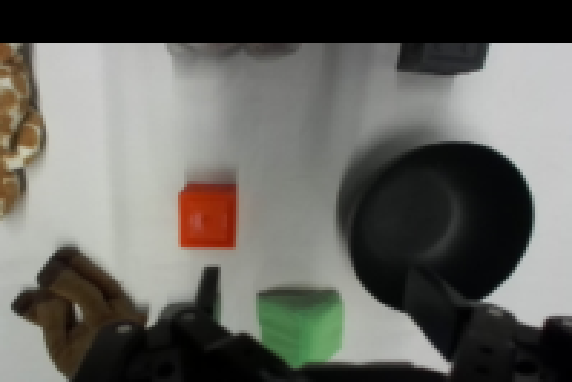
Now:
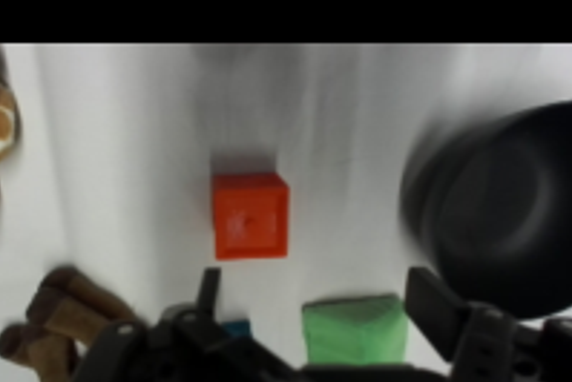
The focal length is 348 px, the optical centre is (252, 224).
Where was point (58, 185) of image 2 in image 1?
[69, 183]
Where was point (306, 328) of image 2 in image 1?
[258, 312]
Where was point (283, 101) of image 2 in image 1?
[241, 130]
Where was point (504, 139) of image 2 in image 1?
[418, 168]
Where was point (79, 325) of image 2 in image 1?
[76, 290]
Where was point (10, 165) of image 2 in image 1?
[35, 166]
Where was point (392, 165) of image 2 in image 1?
[329, 183]
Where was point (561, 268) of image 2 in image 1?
[463, 275]
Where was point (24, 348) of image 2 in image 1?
[34, 308]
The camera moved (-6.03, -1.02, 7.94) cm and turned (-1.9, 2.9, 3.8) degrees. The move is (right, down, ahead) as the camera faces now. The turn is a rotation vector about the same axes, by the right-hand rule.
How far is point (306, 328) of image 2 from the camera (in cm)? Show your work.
Match in image 1: (258, 312)
Lens distortion: small
Without the rotation = (258, 312) rotated by (1.9, -2.9, -3.8) degrees = (246, 300)
Shift in x = 246 - 306 = -60 px
Pixels from centre = 246 - 252 = -6 px
Depth = (focal length × move right - pixels from centre × move ahead) / shift = (348 × (-6.03) - (-6) × 7.94) / (-60) = (-2098.44 - (-47.64)) / (-60) = -2050.8 / (-60) = 34.2 cm
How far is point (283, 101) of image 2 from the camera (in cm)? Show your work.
Match in image 1: (241, 130)
Lens distortion: small
Without the rotation = (241, 130) rotated by (1.9, -2.9, -3.8) degrees = (216, 119)
Shift in x = 216 - 283 = -67 px
Pixels from centre = 216 - 252 = -36 px
Depth = (focal length × move right - pixels from centre × move ahead) / shift = (348 × (-6.03) - (-36) × 7.94) / (-67) = (-2098.44 - (-285.84)) / (-67) = -1812.6 / (-67) = 27.1 cm
